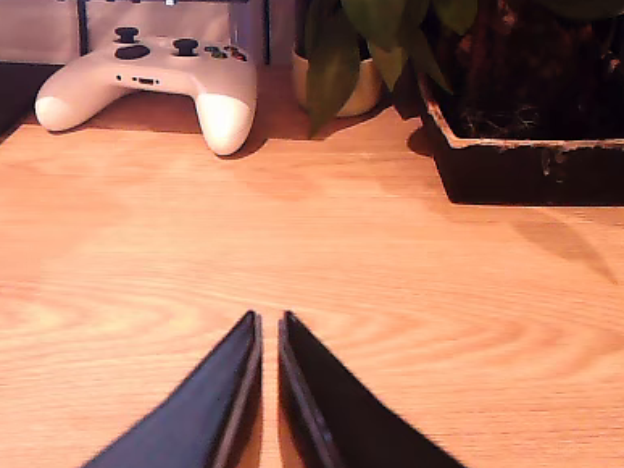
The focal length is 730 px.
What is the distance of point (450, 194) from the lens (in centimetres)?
43.5

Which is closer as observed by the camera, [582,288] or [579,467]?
[579,467]

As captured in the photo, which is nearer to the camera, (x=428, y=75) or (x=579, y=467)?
(x=579, y=467)

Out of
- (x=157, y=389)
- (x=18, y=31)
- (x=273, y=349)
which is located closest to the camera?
(x=273, y=349)

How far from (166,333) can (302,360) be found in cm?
24.0

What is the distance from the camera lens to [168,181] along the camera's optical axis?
0.45 m

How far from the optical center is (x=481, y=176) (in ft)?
1.38

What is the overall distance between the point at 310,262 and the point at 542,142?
14.3 cm

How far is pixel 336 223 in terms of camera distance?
0.41 metres

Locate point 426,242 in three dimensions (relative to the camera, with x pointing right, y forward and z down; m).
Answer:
(0.061, 0.401, 0.004)

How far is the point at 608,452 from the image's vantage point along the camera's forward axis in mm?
293

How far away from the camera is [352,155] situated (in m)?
0.48

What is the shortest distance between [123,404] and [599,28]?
0.37 meters

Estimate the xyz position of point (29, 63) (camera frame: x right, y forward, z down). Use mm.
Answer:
(-237, 594, -143)

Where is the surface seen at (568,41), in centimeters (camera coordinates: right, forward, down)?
(16.1, 46.8, -12.2)

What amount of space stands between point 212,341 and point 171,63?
9.07 inches

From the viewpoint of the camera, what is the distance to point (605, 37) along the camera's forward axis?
18.61 inches

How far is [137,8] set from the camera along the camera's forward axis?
571 millimetres

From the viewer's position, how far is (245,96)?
0.48 m

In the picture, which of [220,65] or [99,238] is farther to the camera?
[220,65]

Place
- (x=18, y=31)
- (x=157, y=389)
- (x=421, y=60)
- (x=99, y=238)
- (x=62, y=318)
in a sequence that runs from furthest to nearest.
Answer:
(x=18, y=31), (x=421, y=60), (x=99, y=238), (x=62, y=318), (x=157, y=389)

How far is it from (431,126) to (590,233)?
112mm

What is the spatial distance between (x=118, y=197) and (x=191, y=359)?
0.15 meters
